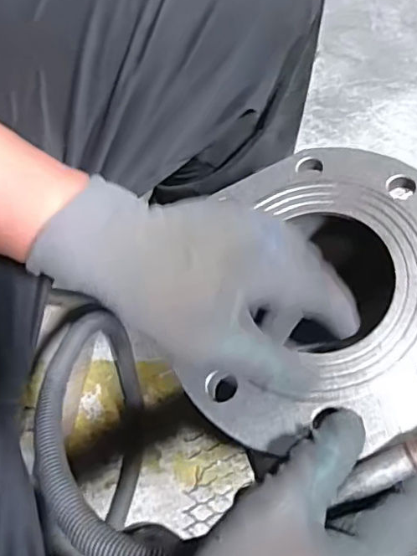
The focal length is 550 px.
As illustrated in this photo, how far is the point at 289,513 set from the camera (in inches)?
11.09

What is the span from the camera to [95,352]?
2.516 feet

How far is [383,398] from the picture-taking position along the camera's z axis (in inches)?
12.60

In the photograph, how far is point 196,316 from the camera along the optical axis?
0.296m

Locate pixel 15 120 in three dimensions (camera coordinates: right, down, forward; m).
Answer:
(-0.110, -0.095, 0.320)

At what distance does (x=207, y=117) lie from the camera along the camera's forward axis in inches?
12.94

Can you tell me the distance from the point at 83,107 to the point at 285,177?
16.4 centimetres

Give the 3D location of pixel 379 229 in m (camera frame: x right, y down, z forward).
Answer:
(0.118, -0.036, 0.360)

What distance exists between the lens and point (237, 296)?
292 millimetres

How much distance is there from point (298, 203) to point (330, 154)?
52mm

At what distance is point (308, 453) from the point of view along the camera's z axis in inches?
11.80

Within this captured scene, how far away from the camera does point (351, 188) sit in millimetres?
381

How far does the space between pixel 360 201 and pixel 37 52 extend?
227mm

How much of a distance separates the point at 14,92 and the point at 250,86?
13.5 cm

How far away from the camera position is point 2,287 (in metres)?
0.390

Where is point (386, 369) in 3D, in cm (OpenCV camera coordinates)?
(10.7, 5.0, 32.5)
